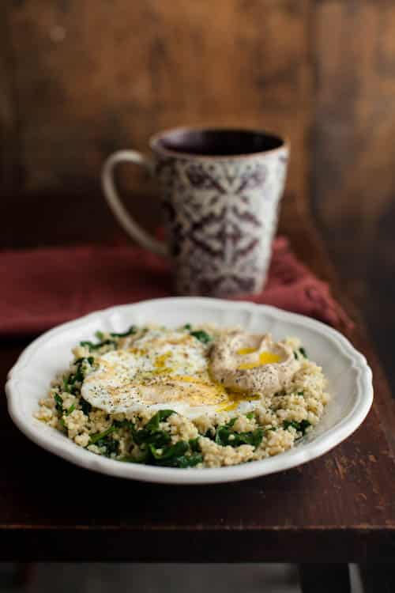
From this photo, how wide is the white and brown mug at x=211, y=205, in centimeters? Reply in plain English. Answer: Around 12.6cm across.
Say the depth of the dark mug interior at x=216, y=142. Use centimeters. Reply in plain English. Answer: Roughly 87.0cm.
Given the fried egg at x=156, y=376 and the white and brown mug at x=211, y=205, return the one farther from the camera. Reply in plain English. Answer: The white and brown mug is more distant.
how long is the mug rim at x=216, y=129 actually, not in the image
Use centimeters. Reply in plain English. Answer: Around 10.4cm, longest side.
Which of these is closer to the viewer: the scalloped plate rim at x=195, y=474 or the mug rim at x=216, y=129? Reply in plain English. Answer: That's the scalloped plate rim.
